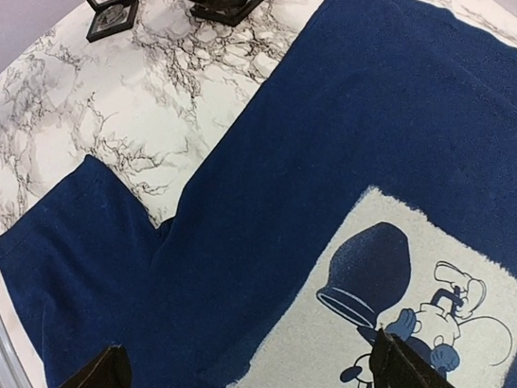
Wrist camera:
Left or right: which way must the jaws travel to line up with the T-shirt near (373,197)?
Easy: right.
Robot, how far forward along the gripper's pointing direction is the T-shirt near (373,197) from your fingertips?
Roughly 0.148 m.
